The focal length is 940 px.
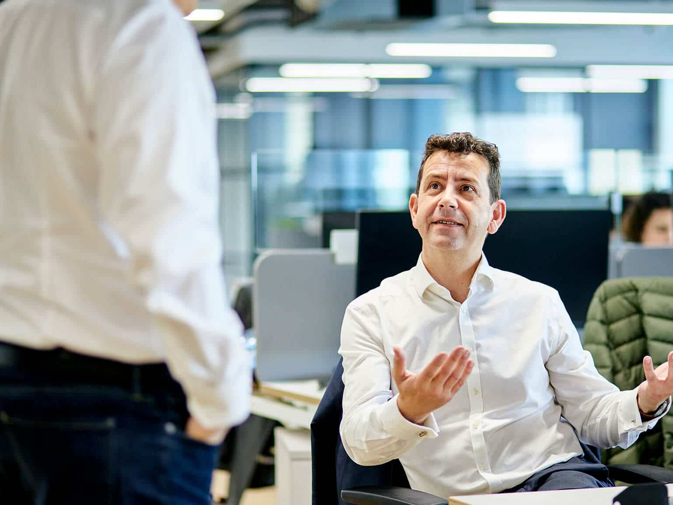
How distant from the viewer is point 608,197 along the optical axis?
669cm

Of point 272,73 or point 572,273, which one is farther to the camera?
point 272,73

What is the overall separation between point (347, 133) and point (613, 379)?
7.61 metres

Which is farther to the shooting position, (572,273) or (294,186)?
(294,186)

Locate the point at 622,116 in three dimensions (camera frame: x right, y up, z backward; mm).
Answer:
(2994, 1426, -9771)

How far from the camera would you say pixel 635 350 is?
2513 millimetres

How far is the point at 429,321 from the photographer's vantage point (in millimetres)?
2138

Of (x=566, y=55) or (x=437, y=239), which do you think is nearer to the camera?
(x=437, y=239)

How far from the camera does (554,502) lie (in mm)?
1507

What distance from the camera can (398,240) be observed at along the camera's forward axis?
304cm

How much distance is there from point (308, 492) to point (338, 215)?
1.53 m

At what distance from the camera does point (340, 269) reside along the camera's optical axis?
353 cm

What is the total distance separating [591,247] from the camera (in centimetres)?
300

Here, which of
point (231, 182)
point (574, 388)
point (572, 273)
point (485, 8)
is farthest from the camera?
point (231, 182)

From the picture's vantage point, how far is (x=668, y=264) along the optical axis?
3714 mm

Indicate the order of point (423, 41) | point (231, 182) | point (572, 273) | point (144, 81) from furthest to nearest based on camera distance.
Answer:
point (231, 182)
point (423, 41)
point (572, 273)
point (144, 81)

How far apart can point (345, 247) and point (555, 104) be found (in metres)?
6.67

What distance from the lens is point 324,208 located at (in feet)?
23.5

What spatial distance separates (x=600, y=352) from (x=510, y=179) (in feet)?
22.7

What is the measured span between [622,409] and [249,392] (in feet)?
3.46

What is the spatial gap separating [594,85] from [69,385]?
923 cm

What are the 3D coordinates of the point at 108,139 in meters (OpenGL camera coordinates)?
(-0.27, 0.14, -1.15)

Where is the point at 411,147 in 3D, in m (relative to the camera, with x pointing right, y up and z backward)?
(0.78, 1.10, -9.81)
